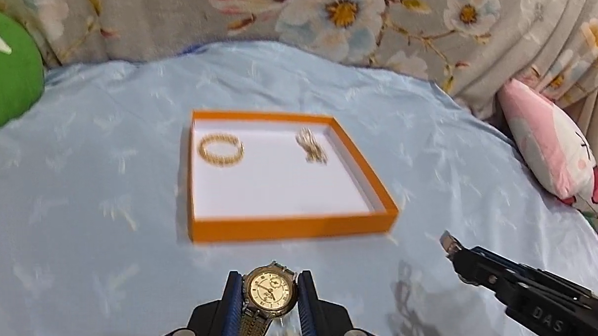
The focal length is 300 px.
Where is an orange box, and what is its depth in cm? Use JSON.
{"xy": [275, 194], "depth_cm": 33.3}
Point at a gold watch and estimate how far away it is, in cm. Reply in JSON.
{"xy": [270, 286], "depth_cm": 11.2}
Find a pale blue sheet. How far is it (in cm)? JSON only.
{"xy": [41, 246], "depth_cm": 22.3}
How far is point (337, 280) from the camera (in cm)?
25.6
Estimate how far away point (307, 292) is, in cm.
10.1
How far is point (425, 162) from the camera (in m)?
0.438
